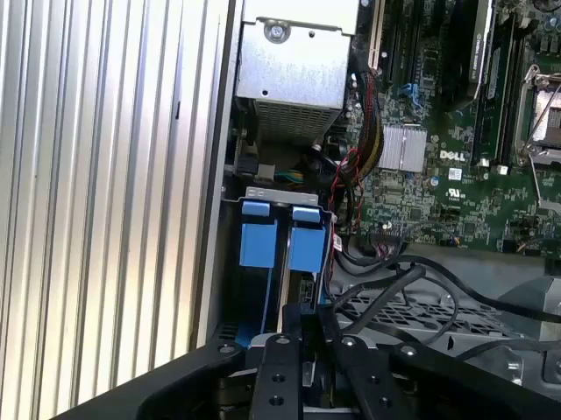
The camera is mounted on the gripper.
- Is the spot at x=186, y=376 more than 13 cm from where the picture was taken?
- Nope
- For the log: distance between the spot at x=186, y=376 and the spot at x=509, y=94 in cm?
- 40 cm
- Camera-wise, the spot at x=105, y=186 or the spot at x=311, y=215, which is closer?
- The spot at x=311, y=215
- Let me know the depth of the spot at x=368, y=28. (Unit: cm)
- 34 cm
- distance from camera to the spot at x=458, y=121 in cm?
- 35 cm
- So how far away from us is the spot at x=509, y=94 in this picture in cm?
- 35 cm
